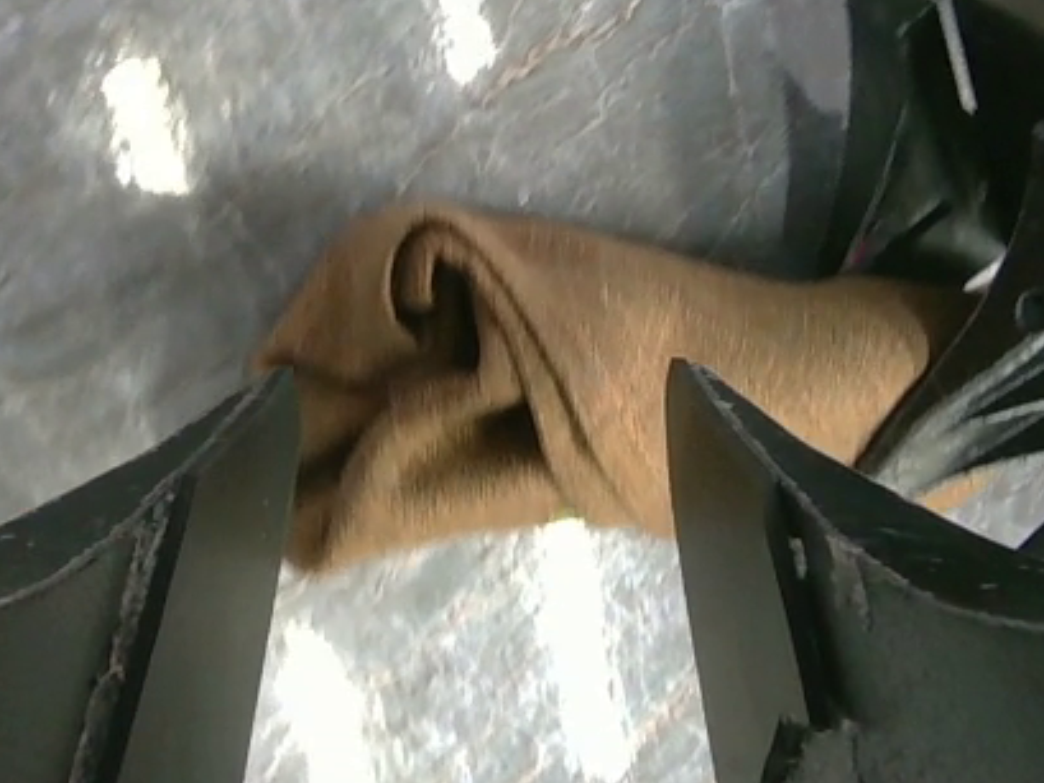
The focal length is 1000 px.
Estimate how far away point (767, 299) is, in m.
0.214
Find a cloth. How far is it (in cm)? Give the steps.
Location: (481, 358)
Endpoints: (603, 234), (631, 526)
Size in pixels = √((631 - 603)² + (526 - 234)²) = 293 px
Real size ≈ 5.8 cm
Depth = focal length × real size / size in pixels = 1000 × 5.8 / 293 = 19.8 cm
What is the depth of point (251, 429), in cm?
11.9
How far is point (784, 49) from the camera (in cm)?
25.4
